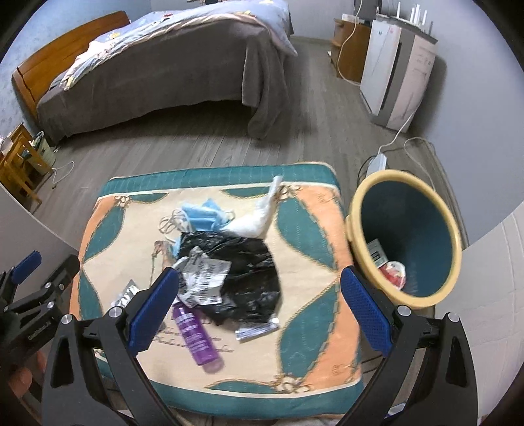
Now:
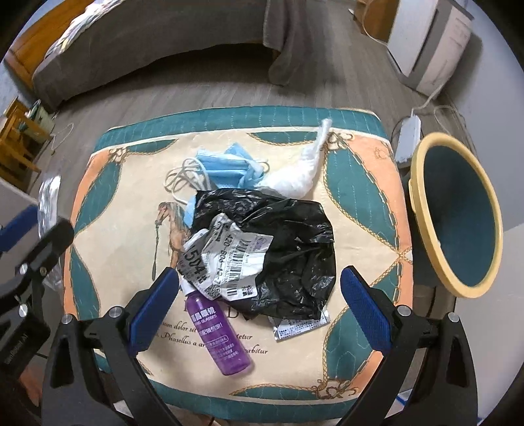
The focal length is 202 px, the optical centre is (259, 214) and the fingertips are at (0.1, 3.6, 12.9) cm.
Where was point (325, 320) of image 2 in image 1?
[274, 325]
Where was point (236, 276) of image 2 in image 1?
[205, 287]
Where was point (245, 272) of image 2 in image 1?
[211, 285]
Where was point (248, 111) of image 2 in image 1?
[220, 172]
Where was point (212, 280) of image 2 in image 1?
[190, 291]
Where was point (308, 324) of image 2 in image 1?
[262, 328]
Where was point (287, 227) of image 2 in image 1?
[241, 256]
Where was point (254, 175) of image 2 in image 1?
[221, 221]
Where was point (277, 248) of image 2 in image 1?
[235, 271]
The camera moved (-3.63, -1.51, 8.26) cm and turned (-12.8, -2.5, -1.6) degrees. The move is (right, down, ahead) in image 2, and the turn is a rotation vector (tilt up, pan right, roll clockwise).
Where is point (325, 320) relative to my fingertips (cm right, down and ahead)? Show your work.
In image 1: (274, 325)
Lens distortion: large, but it mostly cancels out here
Corrected for the turn = (274, 325) rotated by (12.8, 2.5, 1.6) degrees = (279, 273)
Parallax in y = 273 - 320 = -47 px
Pixels from centre = 273 - 214 = 59 px
Depth = (focal length * move down - pixels from centre * move ahead) / parallax = (202 * (-1.51) - 59 * 8.26) / (-47) = (-305.02 - 487.34) / (-47) = -792.36 / (-47) = 16.9 cm
Right of the camera: about 6.3 cm
Down from the camera: about 10.3 cm
Offset = (right, down, depth) - fingertips = (6.3, 10.3, 16.9) - (0.1, 3.6, 12.9) = (6.2, 6.7, 4.0) cm
Is that point where the fingertips would close? no
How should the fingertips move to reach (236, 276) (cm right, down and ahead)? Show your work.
In image 1: (205, 287)
Lens distortion: too large to triangulate
Depth: about 15.2 cm
Right of the camera: about -1.8 cm
Down from the camera: about 4.8 cm
Offset = (right, down, depth) - fingertips = (-1.8, 4.8, 15.2) - (0.1, 3.6, 12.9) = (-1.9, 1.2, 2.3) cm
Is that point where the fingertips would close? no
